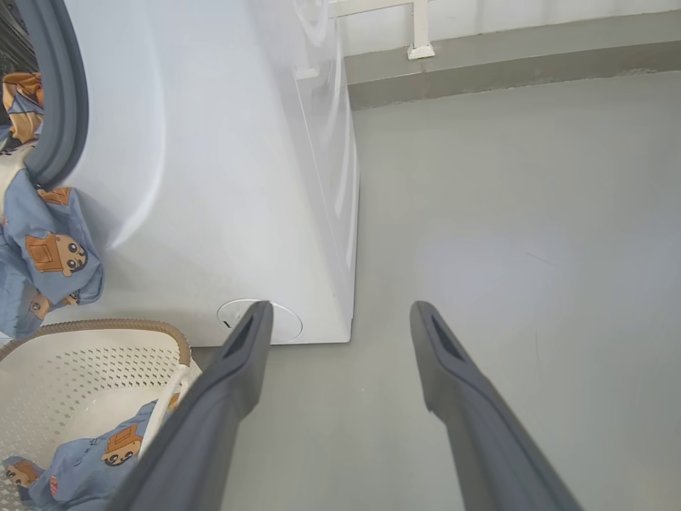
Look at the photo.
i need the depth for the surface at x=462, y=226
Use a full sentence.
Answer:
Looking through the camera, the surface at x=462, y=226 is about 58.1 cm away.
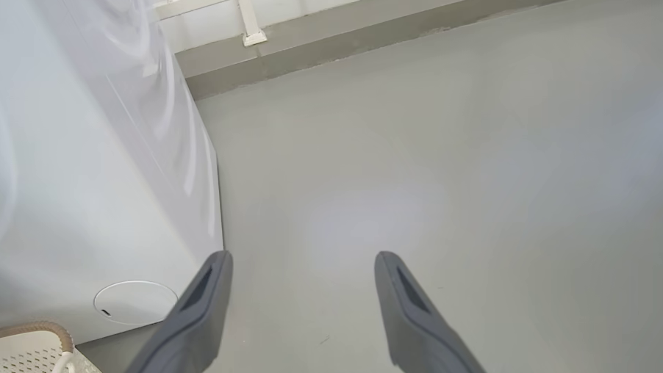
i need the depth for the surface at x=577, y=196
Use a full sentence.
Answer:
Looking through the camera, the surface at x=577, y=196 is about 57.8 cm away.
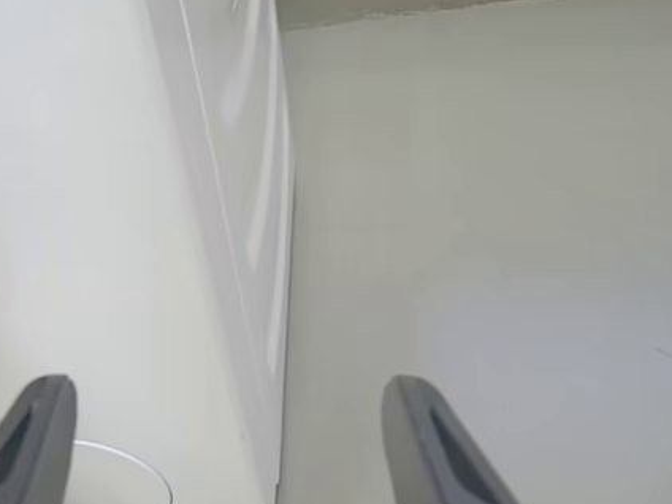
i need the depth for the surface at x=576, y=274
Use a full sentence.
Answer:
Looking through the camera, the surface at x=576, y=274 is about 63.2 cm away.
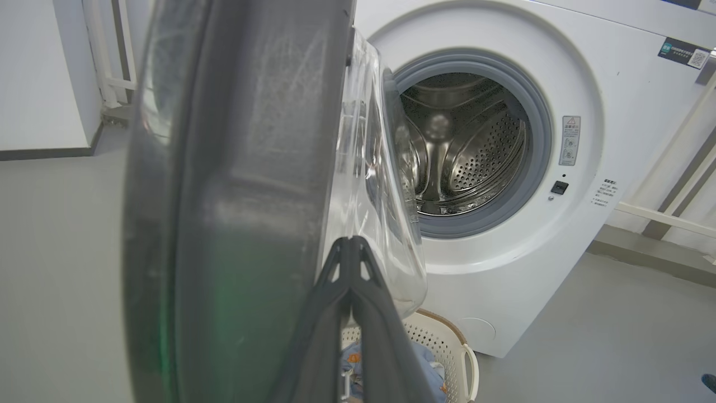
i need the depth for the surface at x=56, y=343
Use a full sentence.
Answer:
Looking through the camera, the surface at x=56, y=343 is about 50.1 cm away.
